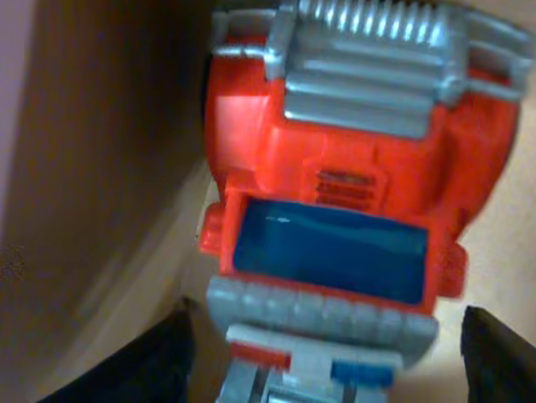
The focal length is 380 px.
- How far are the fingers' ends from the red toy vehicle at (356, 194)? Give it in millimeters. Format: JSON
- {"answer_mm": 45}
